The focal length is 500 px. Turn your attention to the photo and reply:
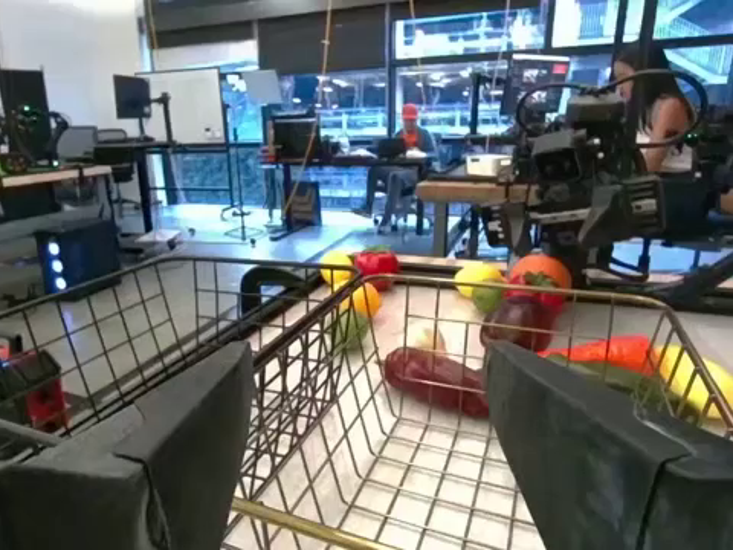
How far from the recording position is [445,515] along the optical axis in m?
0.34

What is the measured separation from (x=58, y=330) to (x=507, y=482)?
3.02m

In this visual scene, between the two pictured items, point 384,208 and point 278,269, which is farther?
point 384,208

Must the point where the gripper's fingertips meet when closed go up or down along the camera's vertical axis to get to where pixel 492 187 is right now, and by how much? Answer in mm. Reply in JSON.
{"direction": "up", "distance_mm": 382}

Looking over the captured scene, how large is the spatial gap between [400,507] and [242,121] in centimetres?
525.4

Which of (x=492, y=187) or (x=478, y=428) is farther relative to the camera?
(x=492, y=187)

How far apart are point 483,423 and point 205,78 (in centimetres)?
539.1

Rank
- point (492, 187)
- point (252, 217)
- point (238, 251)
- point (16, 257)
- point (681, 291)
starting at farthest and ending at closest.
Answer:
point (252, 217)
point (238, 251)
point (16, 257)
point (492, 187)
point (681, 291)

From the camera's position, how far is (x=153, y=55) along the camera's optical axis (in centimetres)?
535.2

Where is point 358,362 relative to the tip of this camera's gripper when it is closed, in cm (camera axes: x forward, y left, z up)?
(45.0, 1.1, -7.9)

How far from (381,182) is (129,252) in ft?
8.12

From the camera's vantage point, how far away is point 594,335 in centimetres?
62.1

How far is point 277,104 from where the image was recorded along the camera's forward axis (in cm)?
501.3

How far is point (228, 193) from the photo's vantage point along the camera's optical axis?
539.0 cm

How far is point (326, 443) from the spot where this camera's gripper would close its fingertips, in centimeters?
31.0

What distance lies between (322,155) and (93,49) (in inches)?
101.55

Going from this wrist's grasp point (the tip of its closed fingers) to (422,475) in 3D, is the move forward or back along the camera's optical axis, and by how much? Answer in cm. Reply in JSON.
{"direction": "forward", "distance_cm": 26.6}

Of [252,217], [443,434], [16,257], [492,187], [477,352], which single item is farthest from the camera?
[252,217]

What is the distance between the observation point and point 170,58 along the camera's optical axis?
17.476ft

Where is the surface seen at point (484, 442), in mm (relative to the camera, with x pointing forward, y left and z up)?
(419, -97, -139)

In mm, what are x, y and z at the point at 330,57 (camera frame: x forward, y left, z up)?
(4928, 369, 2173)

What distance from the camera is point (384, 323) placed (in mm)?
661

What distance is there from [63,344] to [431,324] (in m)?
2.59

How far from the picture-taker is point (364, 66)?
4873 millimetres

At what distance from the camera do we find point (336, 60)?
16.154 ft

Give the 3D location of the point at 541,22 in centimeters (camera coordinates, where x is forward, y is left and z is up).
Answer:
(454.5, -154.3, 225.1)
